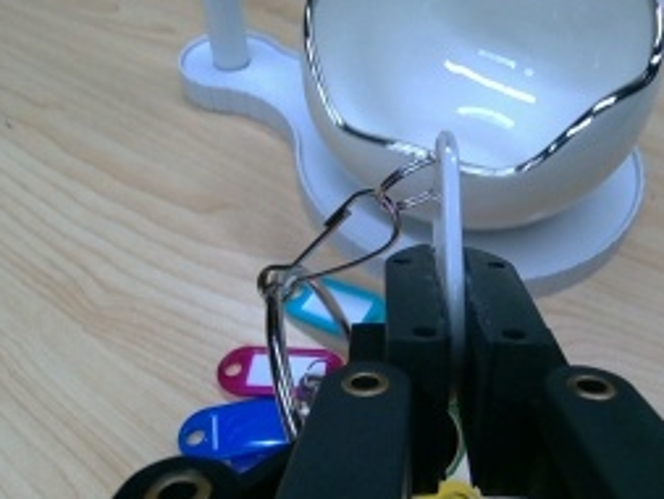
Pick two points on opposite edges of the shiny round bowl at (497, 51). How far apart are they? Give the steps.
Actual span: about 11.9 cm
Edges: (308, 94), (654, 94)
Apparent span = 654 - 308 = 346 px
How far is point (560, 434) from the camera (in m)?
0.066
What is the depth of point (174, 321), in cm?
23.0
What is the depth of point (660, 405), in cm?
21.5
